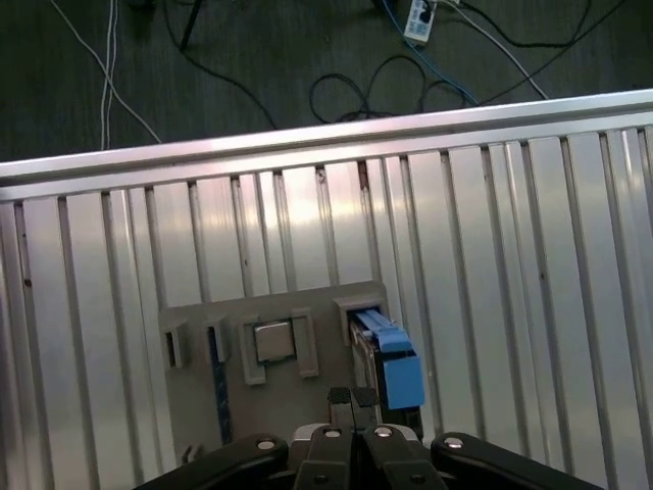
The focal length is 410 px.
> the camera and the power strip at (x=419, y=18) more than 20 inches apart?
yep
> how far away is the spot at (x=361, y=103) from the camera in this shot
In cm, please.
Depth: 123.9 centimetres.
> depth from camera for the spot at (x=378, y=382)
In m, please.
It's 0.222 metres away.
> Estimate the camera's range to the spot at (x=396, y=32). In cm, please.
Somewhere near 124.9 centimetres.
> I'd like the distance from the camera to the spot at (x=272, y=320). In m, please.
It's 0.361 metres away.
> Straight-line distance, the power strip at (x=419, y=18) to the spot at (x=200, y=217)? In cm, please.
~117.3 centimetres
